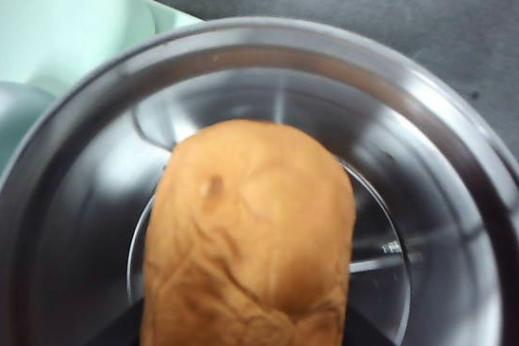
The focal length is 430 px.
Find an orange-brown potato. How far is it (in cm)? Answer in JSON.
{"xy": [246, 285], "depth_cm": 7.8}
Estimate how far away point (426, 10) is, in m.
0.24
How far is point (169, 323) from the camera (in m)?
0.08
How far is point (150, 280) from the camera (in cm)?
8.6
